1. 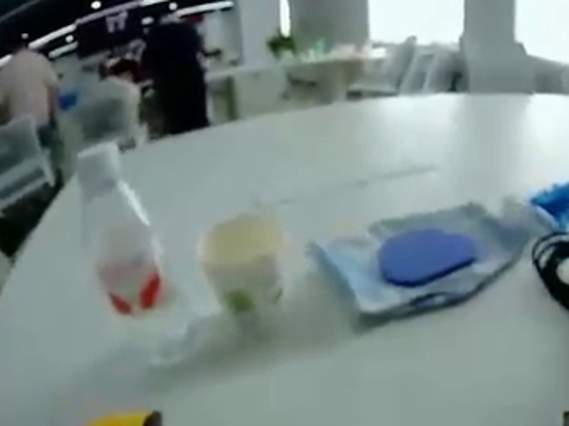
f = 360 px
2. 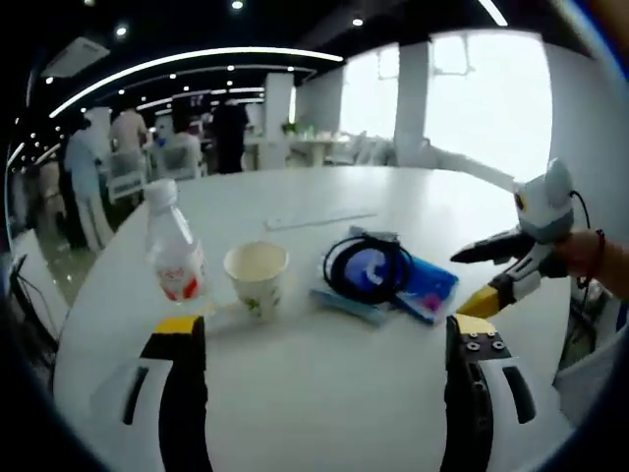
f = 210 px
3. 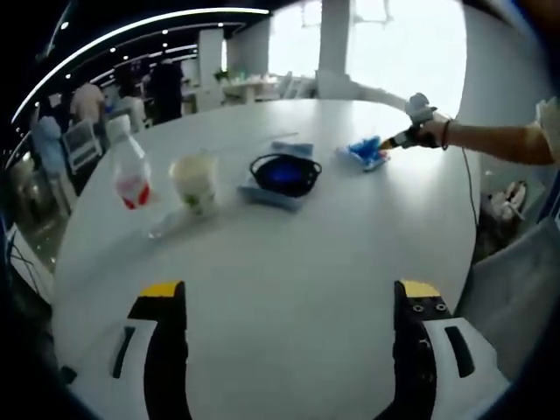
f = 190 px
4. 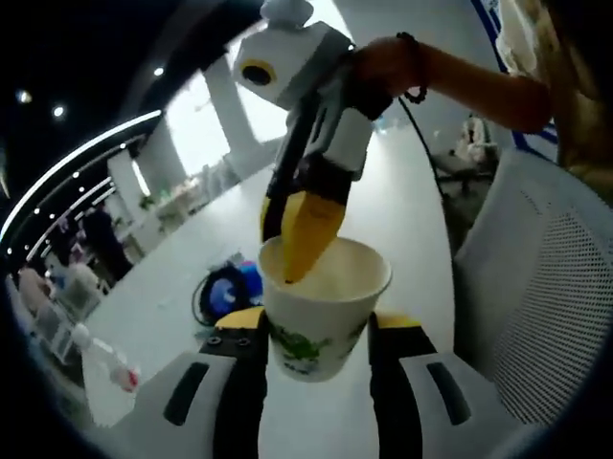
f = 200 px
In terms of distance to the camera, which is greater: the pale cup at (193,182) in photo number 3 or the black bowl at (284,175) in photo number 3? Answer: The black bowl.
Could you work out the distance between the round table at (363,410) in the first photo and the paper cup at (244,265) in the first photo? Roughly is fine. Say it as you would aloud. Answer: One hundred twenty-four millimetres.
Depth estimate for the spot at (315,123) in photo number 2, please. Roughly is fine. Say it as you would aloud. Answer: Five thousand fifty millimetres.
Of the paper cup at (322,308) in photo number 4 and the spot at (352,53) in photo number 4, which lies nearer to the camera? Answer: The paper cup at (322,308) in photo number 4.
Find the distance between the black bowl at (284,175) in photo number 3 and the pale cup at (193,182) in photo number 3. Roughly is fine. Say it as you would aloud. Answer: One hundred sixty-four millimetres.
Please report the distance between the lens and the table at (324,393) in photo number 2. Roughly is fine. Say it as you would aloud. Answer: One hundred fifty-four millimetres.
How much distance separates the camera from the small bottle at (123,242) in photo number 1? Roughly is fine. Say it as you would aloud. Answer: Two hundred thirteen millimetres.
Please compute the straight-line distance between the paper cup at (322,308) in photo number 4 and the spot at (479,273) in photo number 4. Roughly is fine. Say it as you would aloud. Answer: Two hundred thirty-seven millimetres.
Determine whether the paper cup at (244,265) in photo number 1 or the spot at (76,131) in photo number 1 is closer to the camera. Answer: The paper cup at (244,265) in photo number 1.
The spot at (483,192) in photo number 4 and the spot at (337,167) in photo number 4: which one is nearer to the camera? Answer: The spot at (337,167) in photo number 4.
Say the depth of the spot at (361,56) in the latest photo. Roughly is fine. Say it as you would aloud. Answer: One hundred seventeen millimetres.
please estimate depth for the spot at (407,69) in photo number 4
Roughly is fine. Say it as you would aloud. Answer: One hundred twenty-four millimetres.
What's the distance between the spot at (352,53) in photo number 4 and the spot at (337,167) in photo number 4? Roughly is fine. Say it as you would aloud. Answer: One hundred three millimetres.
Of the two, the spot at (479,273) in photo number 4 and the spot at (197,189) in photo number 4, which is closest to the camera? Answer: The spot at (479,273) in photo number 4.
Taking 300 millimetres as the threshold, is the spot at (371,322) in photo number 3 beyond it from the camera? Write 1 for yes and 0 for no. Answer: 0
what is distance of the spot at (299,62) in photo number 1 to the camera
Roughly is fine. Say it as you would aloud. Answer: Three thousand two hundred twenty-three millimetres.
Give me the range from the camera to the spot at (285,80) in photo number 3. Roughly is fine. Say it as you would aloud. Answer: Two thousand one hundred ninety-two millimetres.
